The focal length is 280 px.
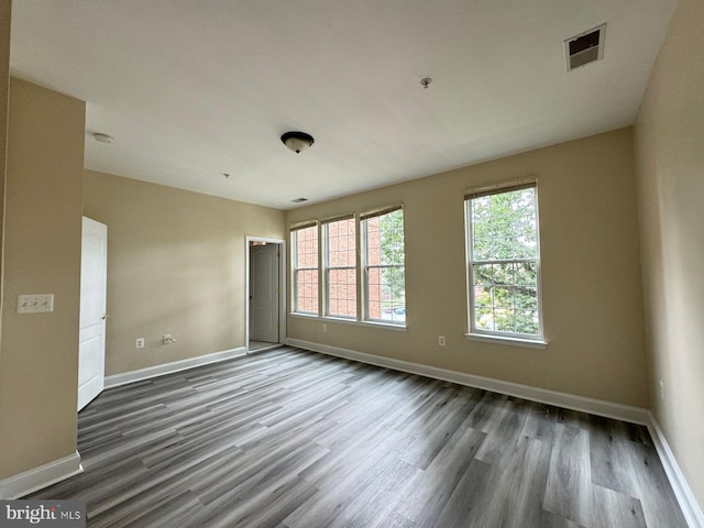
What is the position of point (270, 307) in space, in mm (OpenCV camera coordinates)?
(-1682, 892, 5773)

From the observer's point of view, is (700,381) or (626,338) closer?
(700,381)

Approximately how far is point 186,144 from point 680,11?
11.8 ft

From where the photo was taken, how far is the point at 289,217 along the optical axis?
5633 millimetres

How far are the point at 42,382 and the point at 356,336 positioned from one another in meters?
3.45

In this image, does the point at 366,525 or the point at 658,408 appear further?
the point at 658,408

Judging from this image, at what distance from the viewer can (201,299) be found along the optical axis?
14.6 feet

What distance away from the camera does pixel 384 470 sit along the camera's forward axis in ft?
6.37

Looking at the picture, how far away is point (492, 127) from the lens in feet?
8.41

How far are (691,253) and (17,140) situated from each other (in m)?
4.00

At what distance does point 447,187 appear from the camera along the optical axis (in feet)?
11.9

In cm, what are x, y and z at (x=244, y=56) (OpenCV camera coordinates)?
(-65, -126, 171)

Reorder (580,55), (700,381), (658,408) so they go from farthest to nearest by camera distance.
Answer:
(658,408) > (580,55) > (700,381)

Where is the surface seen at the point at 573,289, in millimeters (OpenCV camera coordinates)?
(2199, 256, 2791)

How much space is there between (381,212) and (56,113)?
3439 millimetres

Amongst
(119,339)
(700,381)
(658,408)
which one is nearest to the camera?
(700,381)

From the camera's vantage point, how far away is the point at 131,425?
8.43 ft

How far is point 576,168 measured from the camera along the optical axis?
9.15ft

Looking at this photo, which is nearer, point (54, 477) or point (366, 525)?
point (366, 525)

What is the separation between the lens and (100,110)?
2.25 meters

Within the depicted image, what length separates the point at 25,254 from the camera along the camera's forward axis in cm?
184

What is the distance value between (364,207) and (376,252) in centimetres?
75

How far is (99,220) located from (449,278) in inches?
174
